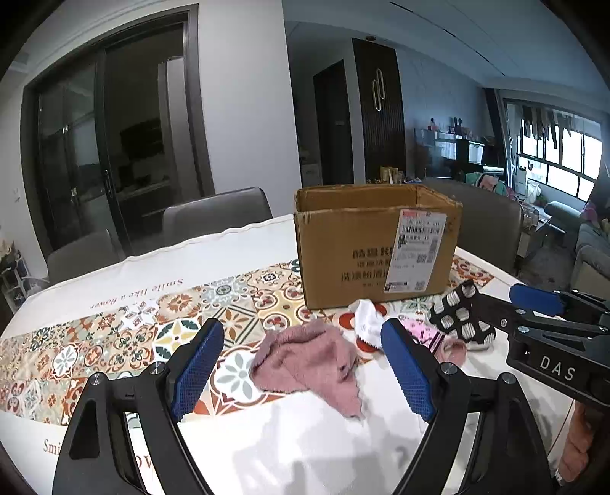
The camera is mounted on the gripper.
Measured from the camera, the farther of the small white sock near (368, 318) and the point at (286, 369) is the small white sock near (368, 318).
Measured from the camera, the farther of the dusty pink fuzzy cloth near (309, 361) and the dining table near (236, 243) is the dining table.
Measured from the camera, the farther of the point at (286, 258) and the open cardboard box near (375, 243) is the point at (286, 258).
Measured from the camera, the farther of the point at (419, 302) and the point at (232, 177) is the point at (232, 177).
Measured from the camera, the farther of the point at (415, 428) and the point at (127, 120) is the point at (127, 120).
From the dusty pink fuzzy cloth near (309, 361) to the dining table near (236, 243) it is 43.2 centimetres.
